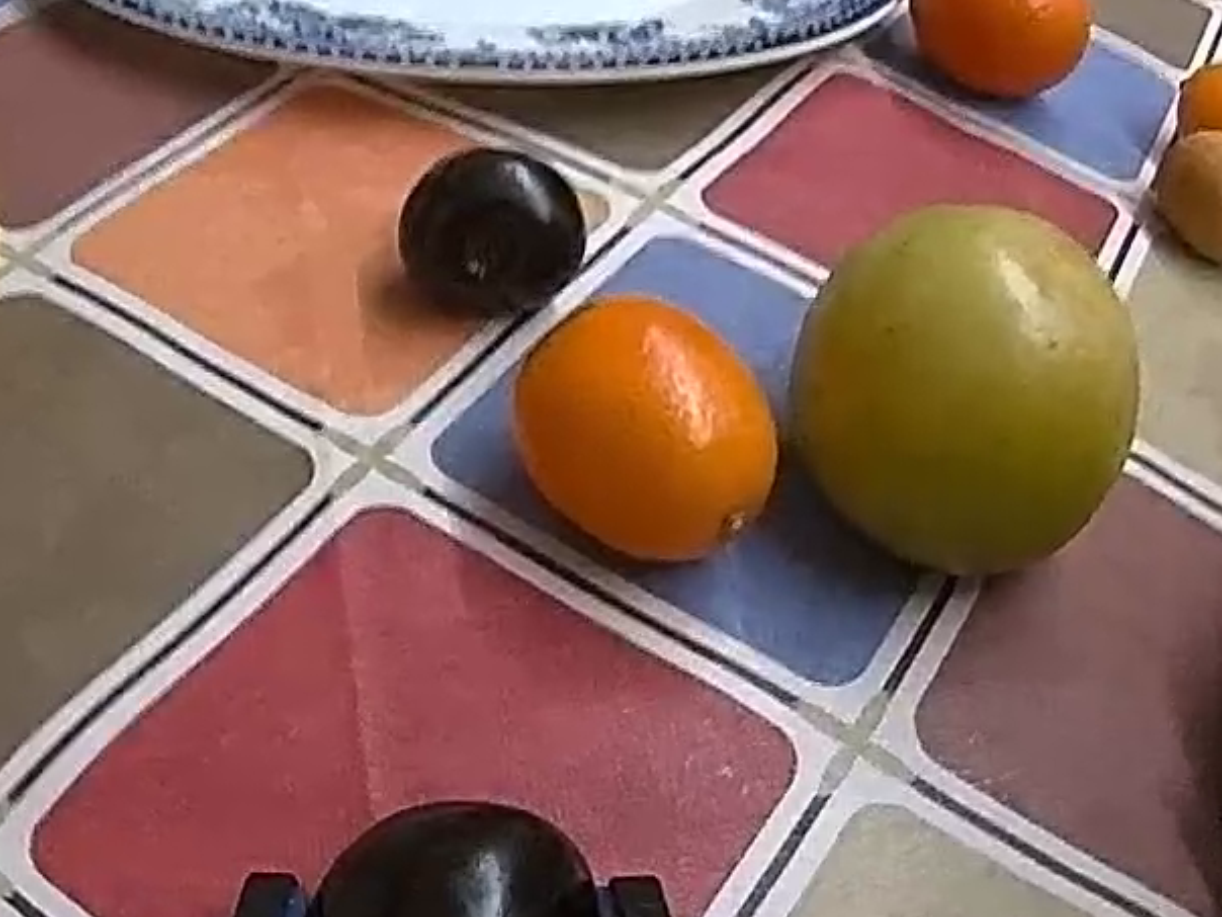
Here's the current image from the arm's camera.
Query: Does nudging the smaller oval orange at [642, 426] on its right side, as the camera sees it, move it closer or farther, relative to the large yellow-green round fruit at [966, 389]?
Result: farther
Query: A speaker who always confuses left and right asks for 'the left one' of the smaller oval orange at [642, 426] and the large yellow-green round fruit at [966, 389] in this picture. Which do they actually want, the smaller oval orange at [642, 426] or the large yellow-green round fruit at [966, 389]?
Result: the large yellow-green round fruit
